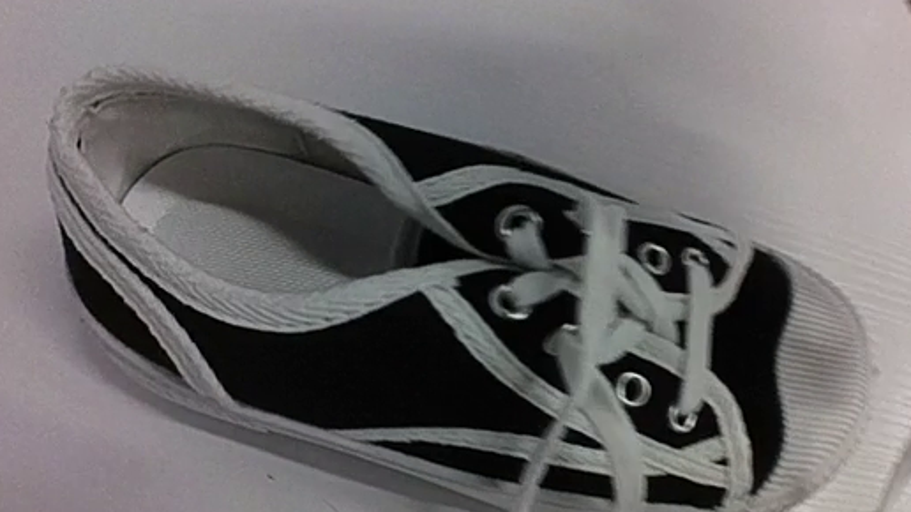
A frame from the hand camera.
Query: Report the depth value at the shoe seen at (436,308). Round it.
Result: roughly 4 in
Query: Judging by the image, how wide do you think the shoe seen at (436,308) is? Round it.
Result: roughly 3 in
